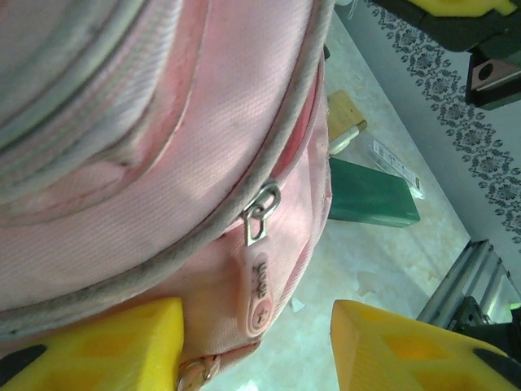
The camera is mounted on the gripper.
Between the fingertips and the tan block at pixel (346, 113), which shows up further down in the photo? the fingertips
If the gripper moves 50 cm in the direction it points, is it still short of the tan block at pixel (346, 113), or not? no
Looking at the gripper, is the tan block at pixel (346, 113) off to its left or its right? right
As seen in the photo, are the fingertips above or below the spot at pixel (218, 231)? below
